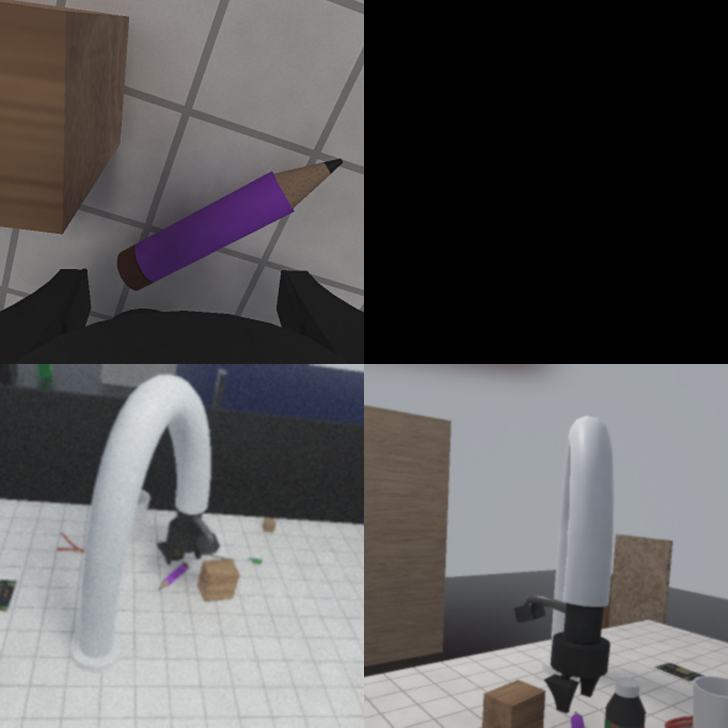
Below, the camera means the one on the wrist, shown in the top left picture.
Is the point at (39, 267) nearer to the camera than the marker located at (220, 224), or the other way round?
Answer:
The nearer one is the marker located at (220, 224).
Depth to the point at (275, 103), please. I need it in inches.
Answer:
Around 6.0 inches.
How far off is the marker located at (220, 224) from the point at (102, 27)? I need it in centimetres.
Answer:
Estimated: 8.7 centimetres.
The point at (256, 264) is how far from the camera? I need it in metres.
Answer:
0.182 metres.
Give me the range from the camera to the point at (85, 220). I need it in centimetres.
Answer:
17.6 centimetres, roughly.
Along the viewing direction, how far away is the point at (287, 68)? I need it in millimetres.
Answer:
It's about 146 millimetres away.
